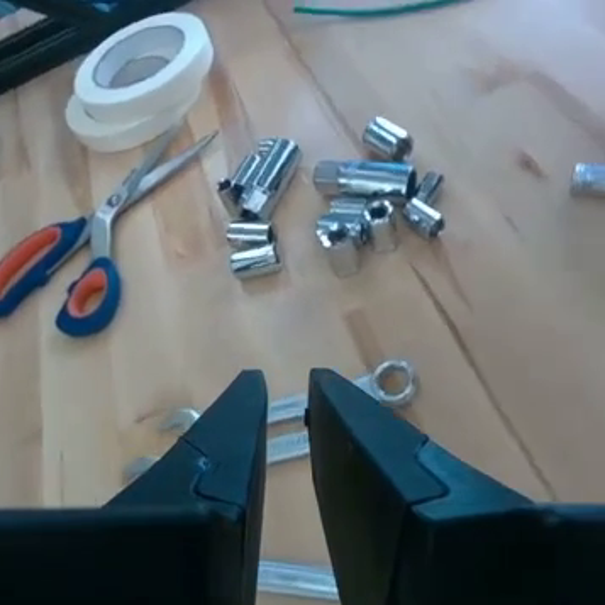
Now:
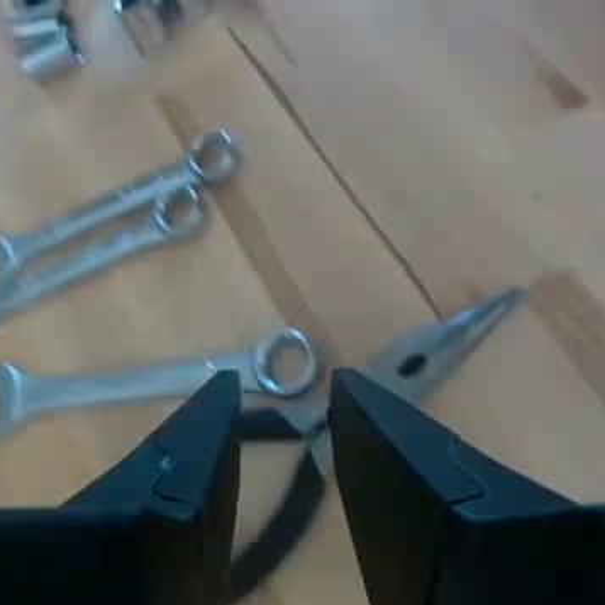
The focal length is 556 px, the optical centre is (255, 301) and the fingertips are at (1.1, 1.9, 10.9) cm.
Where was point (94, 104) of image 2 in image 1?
[287, 307]
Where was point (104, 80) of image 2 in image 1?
[299, 287]
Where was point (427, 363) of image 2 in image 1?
out of view
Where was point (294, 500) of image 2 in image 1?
out of view
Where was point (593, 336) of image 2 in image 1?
out of view
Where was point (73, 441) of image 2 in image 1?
out of view
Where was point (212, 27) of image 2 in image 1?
[398, 261]
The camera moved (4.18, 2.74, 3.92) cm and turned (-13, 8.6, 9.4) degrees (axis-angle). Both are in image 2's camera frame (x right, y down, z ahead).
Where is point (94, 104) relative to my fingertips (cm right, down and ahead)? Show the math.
Match in image 1: (287, 307)
Lens distortion: small
Corrected for the turn = (287, 307) rotated by (13, -8.6, -9.4) degrees = (193, 181)
Disparity in x = 193 - 94 = 99 px
Pixels from centre = 193 - 255 = -62 px
Depth = (focal length · move right - pixels from centre · move ahead) / disparity = (556 · 4.18 - (-62) · 3.92) / 99 = (2324.08 - (-243.04)) / 99 = 2567.12 / 99 = 25.9 cm
Right of the camera ≈ -7.6 cm
Down from the camera ≈ -9.3 cm
Offset = (right, down, depth) - fingertips = (-7.6, -9.3, 25.9) - (1.1, 1.9, 10.9) = (-8.7, -11.2, 15.0) cm
If I closed now, would that point be between the fingertips? no
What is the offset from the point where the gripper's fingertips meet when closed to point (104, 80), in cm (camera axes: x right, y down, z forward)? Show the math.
Match in image 1: (299, 287)
Lens distortion: small
Corrected for the turn = (299, 287) rotated by (13, -8.6, -9.4) degrees = (202, 158)
Disparity in x = 202 - 104 = 98 px
Pixels from centre = 202 - 255 = -53 px
Depth = (focal length · move right - pixels from centre · move ahead) / disparity = (556 · 4.18 - (-53) · 3.92) / 98 = (2324.08 - (-207.76)) / 98 = 2531.84 / 98 = 25.8 cm
Right of the camera = (x - centre x) · depth / focal length = (104 - 255) · 25.8 / 556 = -7.0 cm
Down from the camera = (y - centre y) · depth / focal length = (80 - 301) · 25.8 / 556 = -10.3 cm
Offset = (right, down, depth) - fingertips = (-7.0, -10.3, 25.8) - (1.1, 1.9, 10.9) = (-8.1, -12.2, 14.9) cm
If I closed now, would that point be between the fingertips? no
